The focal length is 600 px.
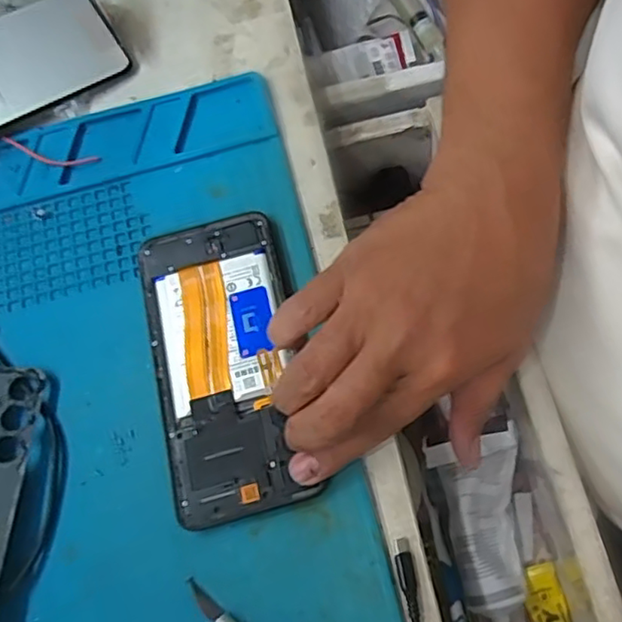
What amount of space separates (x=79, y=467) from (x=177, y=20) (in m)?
0.290

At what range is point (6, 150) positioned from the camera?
40.9cm

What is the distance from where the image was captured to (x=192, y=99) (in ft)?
1.292

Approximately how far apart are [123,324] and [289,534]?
5.91 inches

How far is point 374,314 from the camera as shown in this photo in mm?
260

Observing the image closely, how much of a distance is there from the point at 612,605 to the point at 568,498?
0.178 feet

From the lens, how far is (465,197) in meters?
0.262

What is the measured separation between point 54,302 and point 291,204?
146 mm

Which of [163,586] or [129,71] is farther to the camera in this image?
[129,71]

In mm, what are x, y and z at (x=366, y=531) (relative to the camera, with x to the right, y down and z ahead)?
(28, 109, 297)

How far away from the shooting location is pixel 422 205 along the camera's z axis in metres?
0.270

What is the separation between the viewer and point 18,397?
347 mm

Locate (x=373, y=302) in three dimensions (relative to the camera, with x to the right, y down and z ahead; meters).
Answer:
(0.028, -0.004, 0.261)

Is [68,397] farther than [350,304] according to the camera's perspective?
Yes

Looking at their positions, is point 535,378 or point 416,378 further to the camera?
point 535,378

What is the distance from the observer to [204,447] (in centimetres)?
31.8

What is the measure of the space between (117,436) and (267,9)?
28.7 centimetres

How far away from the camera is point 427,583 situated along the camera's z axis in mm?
287

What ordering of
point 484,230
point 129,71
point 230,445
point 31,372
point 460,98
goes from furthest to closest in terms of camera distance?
point 129,71, point 31,372, point 230,445, point 460,98, point 484,230

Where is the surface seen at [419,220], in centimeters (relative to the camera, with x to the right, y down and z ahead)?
(5.0, -4.1, 26.7)

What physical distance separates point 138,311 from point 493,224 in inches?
8.09

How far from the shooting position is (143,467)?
0.331 metres

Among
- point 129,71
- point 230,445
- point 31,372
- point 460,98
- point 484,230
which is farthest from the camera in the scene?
point 129,71
